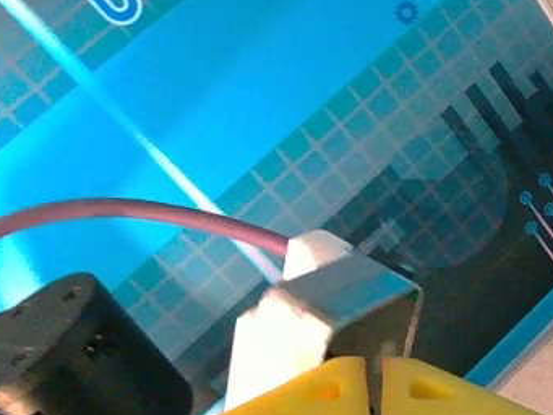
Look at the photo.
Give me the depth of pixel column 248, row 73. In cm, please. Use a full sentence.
In this image, the depth of pixel column 248, row 73 is roughly 71.8 cm.
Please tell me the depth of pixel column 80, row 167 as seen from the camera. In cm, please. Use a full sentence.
The estimated depth of pixel column 80, row 167 from the camera is 71.2 cm.
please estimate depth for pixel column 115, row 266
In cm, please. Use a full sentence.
The estimated depth of pixel column 115, row 266 from the camera is 74.6 cm.
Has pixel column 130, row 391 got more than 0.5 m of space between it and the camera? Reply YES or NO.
NO
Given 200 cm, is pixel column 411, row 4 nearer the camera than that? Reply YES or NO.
YES
